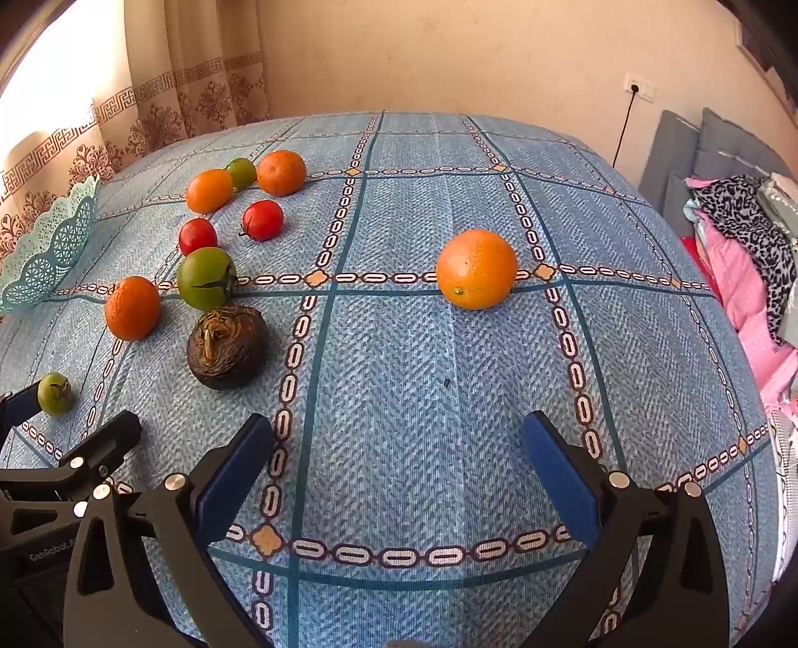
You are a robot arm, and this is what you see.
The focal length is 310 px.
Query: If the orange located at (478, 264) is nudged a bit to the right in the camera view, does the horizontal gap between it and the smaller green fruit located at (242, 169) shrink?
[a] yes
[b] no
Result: b
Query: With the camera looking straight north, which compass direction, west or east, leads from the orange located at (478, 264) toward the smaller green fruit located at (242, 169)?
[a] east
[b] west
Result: b
